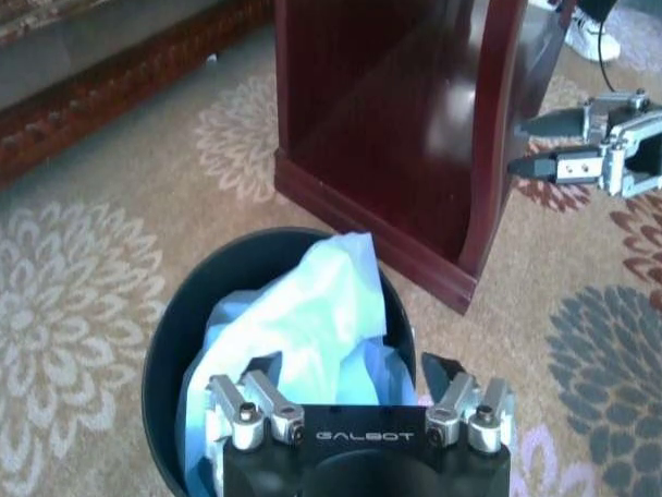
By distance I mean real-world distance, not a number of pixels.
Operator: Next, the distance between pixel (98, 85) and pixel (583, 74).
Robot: 146.6 centimeters
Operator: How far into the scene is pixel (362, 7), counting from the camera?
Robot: 78.9 centimeters
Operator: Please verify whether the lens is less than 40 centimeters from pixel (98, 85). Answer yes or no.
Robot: no
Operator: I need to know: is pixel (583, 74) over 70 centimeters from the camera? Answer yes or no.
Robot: yes
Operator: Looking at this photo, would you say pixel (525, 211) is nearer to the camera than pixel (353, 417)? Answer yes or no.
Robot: no
